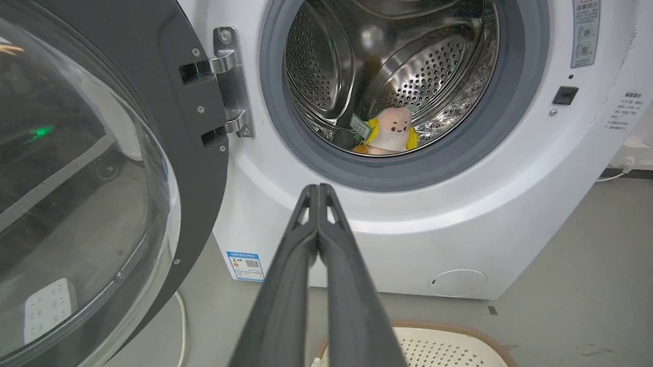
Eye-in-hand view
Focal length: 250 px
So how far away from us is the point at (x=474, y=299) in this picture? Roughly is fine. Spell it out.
Fifty-nine centimetres
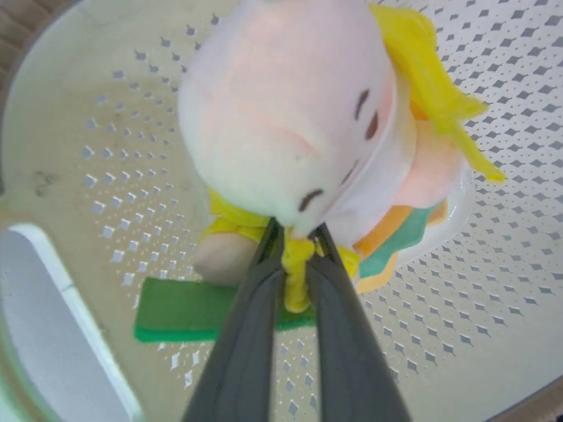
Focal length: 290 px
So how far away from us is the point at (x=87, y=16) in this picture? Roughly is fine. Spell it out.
Thirteen centimetres
